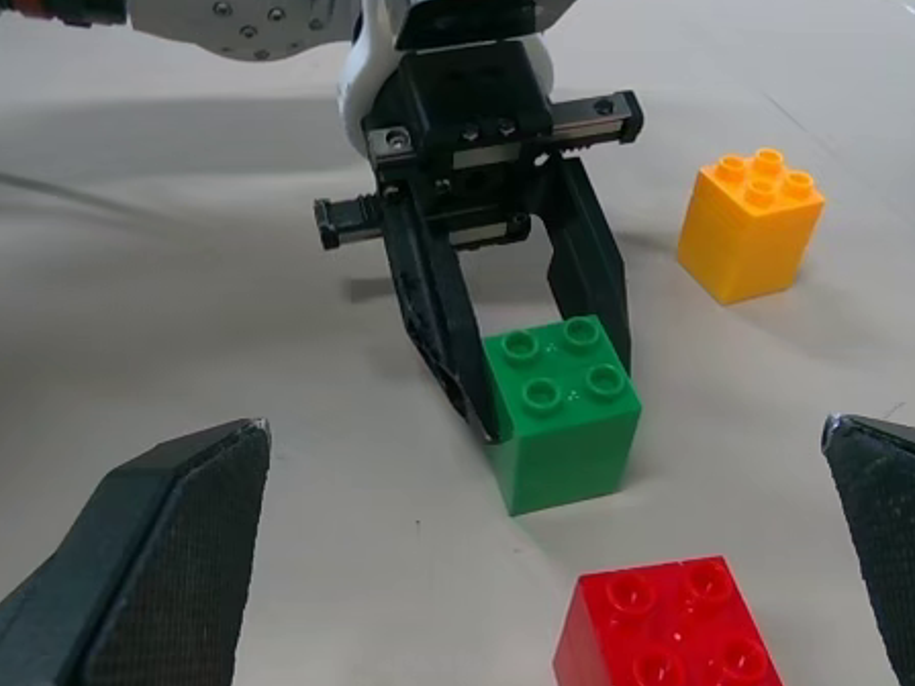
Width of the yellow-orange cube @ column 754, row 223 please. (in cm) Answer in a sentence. A grasp on the yellow-orange cube @ column 754, row 223 requires a jaw opening of about 4.1 centimetres.
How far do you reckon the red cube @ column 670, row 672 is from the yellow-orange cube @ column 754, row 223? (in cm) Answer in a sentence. The straight-line distance between the red cube @ column 670, row 672 and the yellow-orange cube @ column 754, row 223 is 15.6 centimetres.
